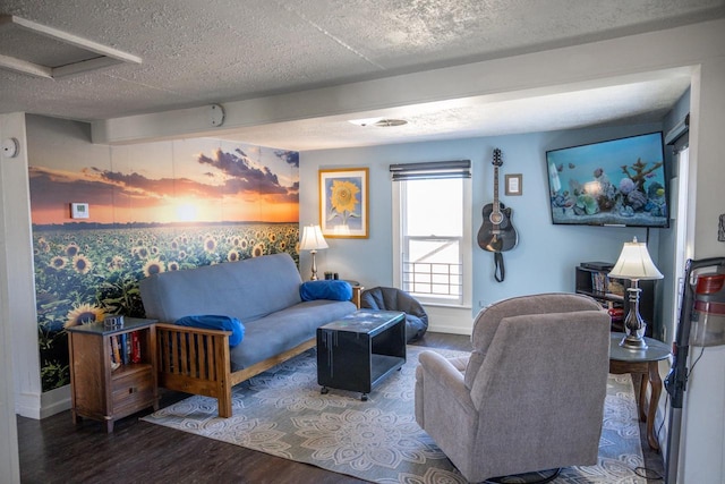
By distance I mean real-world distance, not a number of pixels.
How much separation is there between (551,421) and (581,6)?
6.01ft

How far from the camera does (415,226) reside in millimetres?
5691

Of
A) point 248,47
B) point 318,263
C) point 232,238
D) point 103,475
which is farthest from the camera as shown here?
point 318,263

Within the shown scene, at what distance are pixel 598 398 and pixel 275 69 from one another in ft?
7.66

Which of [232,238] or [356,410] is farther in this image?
[232,238]

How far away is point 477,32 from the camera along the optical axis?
79.0 inches

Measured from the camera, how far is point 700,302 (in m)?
1.91

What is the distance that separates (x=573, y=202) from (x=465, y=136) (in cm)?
133

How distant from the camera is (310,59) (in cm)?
232

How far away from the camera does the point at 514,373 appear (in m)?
2.14

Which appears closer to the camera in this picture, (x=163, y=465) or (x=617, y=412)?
(x=163, y=465)

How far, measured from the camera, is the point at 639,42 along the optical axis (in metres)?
2.08

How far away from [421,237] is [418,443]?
3089mm

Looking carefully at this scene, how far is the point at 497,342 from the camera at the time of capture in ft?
6.82

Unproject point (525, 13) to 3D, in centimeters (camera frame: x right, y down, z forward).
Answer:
(63, -89, 182)

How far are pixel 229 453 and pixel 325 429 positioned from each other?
62 cm

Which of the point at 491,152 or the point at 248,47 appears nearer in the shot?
the point at 248,47

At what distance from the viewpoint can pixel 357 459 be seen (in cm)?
270

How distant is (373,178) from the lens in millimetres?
5777

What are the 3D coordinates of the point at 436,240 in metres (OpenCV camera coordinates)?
(0.88, -0.01, 5.57)

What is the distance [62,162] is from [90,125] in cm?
38

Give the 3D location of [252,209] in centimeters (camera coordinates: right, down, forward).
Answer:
(-126, -38, 537)

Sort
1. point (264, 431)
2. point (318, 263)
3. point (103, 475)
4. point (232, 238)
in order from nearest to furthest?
1. point (103, 475)
2. point (264, 431)
3. point (232, 238)
4. point (318, 263)
